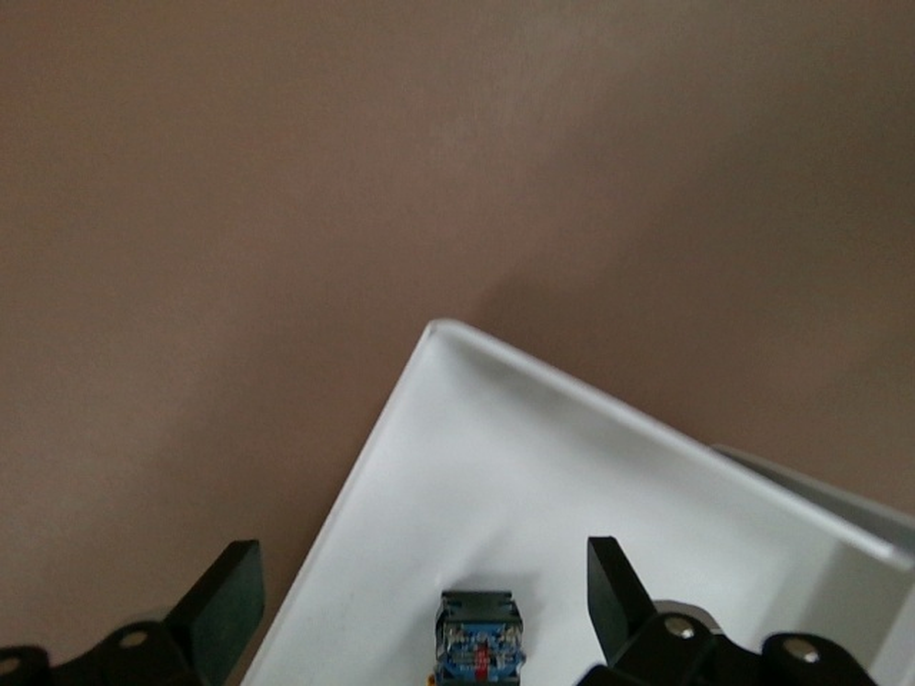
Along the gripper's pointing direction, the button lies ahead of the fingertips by 97 mm.
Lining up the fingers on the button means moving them 21 mm right and 100 mm down.
